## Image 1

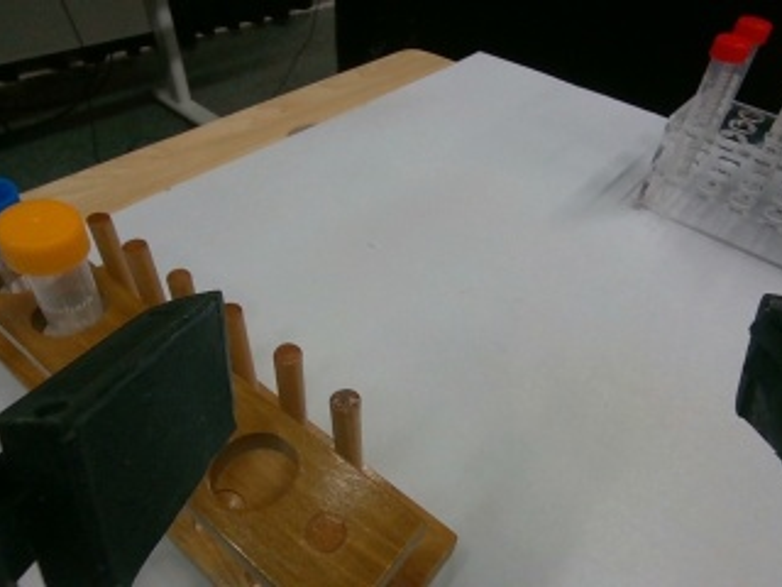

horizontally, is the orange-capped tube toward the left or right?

left

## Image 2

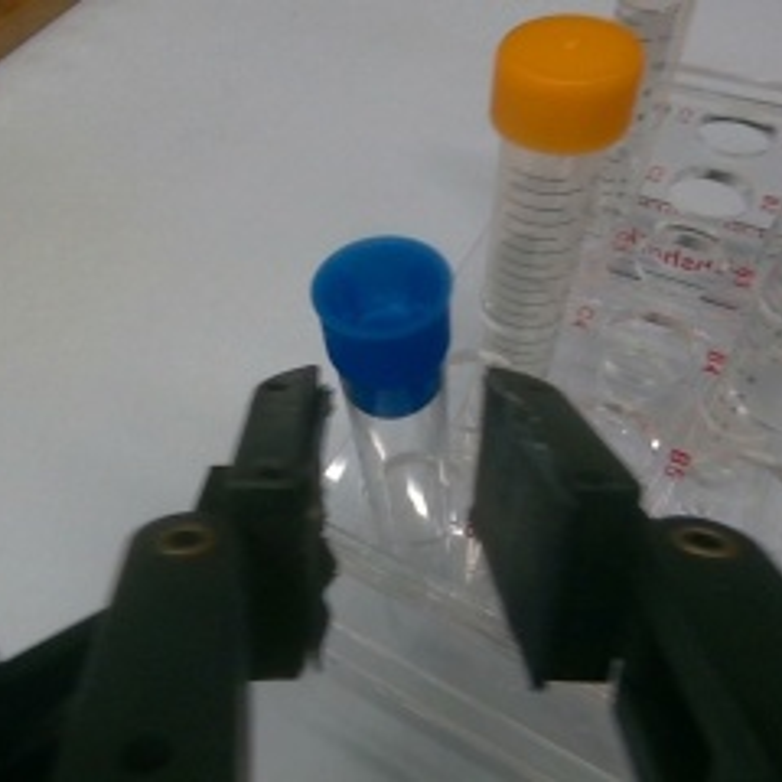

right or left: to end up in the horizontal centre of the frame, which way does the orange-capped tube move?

left

